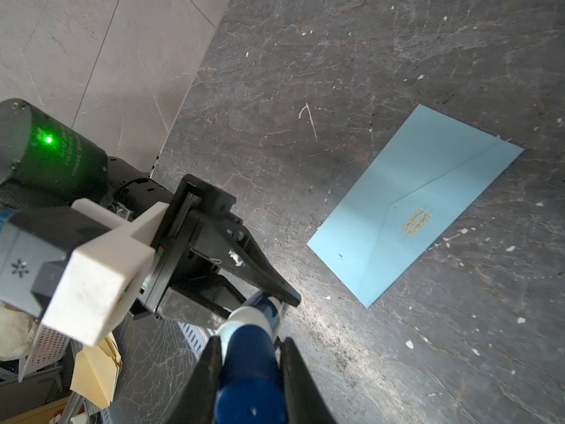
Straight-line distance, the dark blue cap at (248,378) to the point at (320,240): 28.7 centimetres.
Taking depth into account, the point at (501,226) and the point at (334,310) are 19.5 centimetres apart.
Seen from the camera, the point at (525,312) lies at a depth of 25.0 centimetres.
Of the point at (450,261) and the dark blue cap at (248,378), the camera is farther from the point at (450,261).
